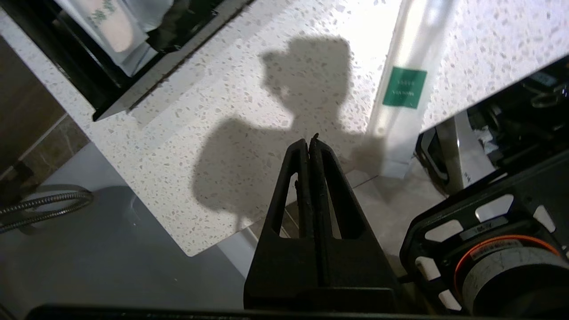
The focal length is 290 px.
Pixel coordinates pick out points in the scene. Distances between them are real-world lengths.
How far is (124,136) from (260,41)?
160mm

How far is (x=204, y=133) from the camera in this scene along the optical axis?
0.26 m

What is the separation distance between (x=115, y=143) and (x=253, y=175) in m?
0.14

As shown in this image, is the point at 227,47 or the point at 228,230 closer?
the point at 227,47

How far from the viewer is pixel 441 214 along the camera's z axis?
276 mm

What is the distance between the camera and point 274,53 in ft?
0.75

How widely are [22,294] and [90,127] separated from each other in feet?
2.80

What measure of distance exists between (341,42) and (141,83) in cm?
15.2

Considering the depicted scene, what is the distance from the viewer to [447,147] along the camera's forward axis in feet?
2.76

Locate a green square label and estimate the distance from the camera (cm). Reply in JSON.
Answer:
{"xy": [403, 87], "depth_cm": 21.3}

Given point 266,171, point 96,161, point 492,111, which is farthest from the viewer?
point 492,111

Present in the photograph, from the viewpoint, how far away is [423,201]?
3.726ft

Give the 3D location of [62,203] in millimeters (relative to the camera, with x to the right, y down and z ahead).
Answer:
(-483, 83, 616)

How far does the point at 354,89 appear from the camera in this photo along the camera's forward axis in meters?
0.23

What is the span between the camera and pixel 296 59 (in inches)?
8.93

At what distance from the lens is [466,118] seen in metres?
0.79

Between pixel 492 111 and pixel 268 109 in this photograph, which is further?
pixel 492 111

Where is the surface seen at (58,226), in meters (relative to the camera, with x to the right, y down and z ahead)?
(-0.541, 0.146, 0.678)
